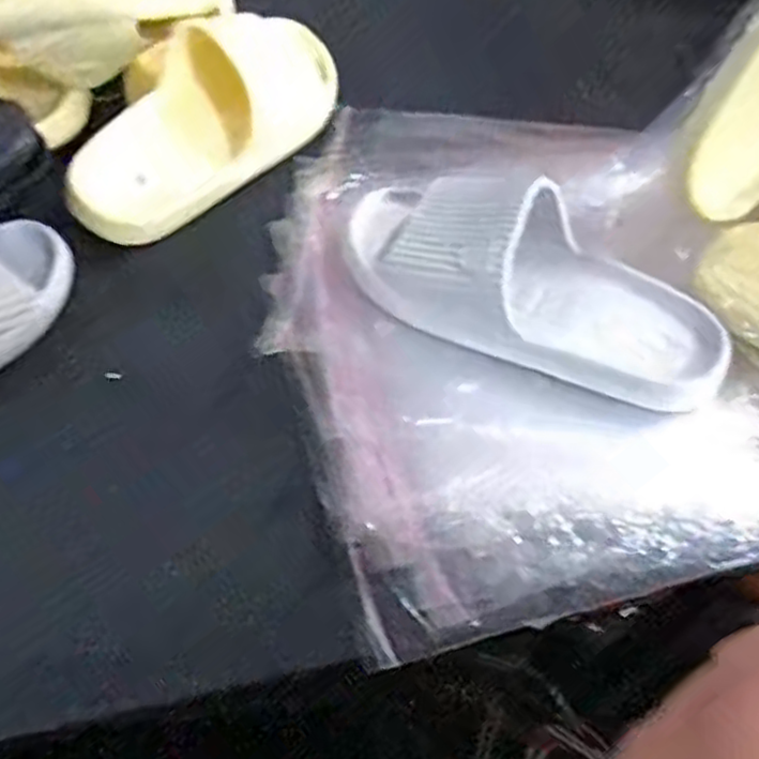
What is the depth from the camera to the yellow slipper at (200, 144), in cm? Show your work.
Edges: (68, 209), (322, 40)
Actual span across the line of sight ~ 22.9 cm
Apparent span = sqrt((322 - 68)**2 + (209 - 40)**2) = 305 px
Focal length ~ 750 px
Distance from the camera = focal length * actual span / apparent span = 750 * 22.9 / 305 = 56.3 cm
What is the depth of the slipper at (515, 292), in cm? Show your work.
Edges: (350, 214), (731, 345)
Actual span across the line of sight ~ 25.3 cm
Apparent span = sqrt((731 - 350)**2 + (345 - 214)**2) = 403 px
Distance from the camera = focal length * actual span / apparent span = 750 * 25.3 / 403 = 47.1 cm
